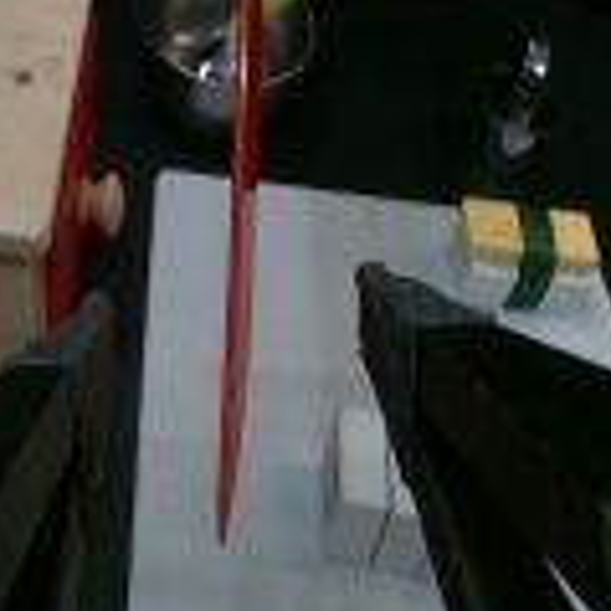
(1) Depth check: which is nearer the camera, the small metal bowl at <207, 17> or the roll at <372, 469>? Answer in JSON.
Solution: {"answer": "roll"}
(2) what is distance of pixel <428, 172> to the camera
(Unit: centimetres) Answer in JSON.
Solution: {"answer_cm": 52.5}
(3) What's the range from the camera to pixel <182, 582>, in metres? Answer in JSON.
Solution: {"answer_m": 0.349}
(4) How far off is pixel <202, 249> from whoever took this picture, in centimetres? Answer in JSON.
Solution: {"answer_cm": 44.7}
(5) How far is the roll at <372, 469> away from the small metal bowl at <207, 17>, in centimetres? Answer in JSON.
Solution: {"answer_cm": 29.2}
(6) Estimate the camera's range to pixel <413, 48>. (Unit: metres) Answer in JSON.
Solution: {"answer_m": 0.595}
